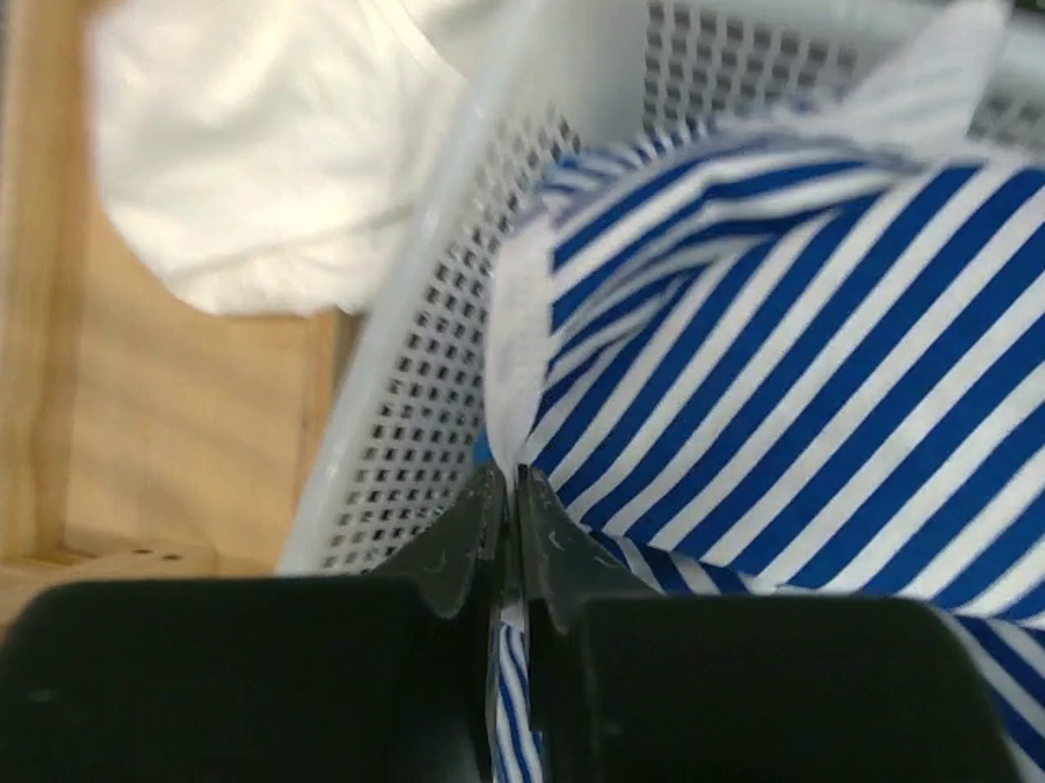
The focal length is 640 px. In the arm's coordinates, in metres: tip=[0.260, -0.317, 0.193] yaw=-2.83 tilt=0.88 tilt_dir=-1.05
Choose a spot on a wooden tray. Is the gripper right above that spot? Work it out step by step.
Wooden tray: at (160, 420)
Going straight down, the gripper lands at: (609, 430)
Error right in the picture ~ -0.284 m
Error up in the picture ~ 0.000 m
Picture right, in the arm's axes = (cos(yaw), sin(yaw)) = (cos(-2.83), sin(-2.83)) = (-0.952, -0.307)
Picture up, in the arm's axes = (-sin(yaw), cos(yaw)) = (0.307, -0.952)
Move = error right * picture right + error up * picture up = -0.284 * (-0.952, -0.307) + 0.000 * (0.307, -0.952) = (0.270, 0.087) m
Target = tip + move = (0.260, -0.317) + (0.270, 0.087) = (0.530, -0.230) m
Length of the move = sqrt(0.270**2 + 0.087**2) = 0.284 m
Lined up (within 0.02 m)? 0.284 >= 0.02, so no
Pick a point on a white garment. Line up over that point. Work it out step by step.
White garment: at (270, 131)
Going straight down, the gripper lands at: (609, 430)
Error right in the picture ~ -0.150 m
Error up in the picture ~ 0.141 m
Picture right, in the arm's axes = (cos(yaw), sin(yaw)) = (cos(-2.83), sin(-2.83)) = (-0.952, -0.307)
Picture up, in the arm's axes = (-sin(yaw), cos(yaw)) = (0.307, -0.952)
Move = error right * picture right + error up * picture up = -0.150 * (-0.952, -0.307) + 0.141 * (0.307, -0.952) = (0.186, -0.088) m
Target = tip + move = (0.260, -0.317) + (0.186, -0.088) = (0.446, -0.405) m
Length of the move = sqrt(0.186**2 + (-0.088)**2) = 0.206 m
Lined up before moving (within 0.02 m)? 0.206 >= 0.02, so no
